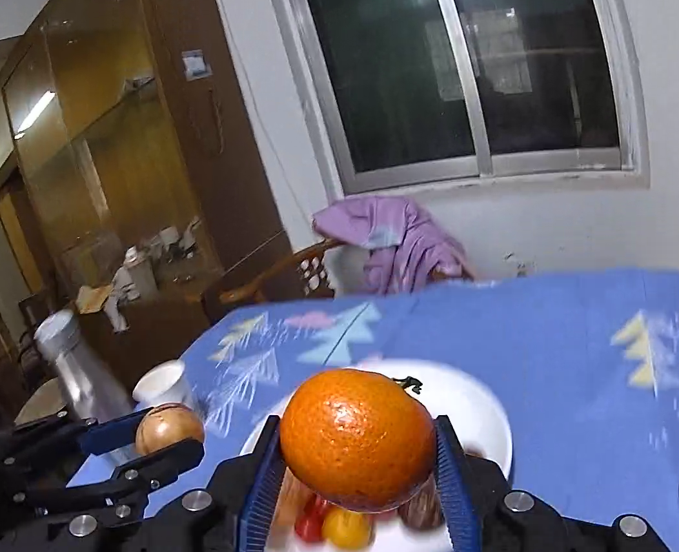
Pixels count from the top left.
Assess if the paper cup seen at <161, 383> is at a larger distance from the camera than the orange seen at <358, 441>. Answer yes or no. Yes.
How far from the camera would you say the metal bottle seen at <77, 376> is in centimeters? 36
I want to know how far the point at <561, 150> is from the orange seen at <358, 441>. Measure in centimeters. 144
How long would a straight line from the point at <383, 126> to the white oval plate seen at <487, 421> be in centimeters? 134
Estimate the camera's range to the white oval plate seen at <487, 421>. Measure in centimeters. 32
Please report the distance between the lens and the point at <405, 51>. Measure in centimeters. 128
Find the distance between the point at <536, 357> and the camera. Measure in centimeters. 41
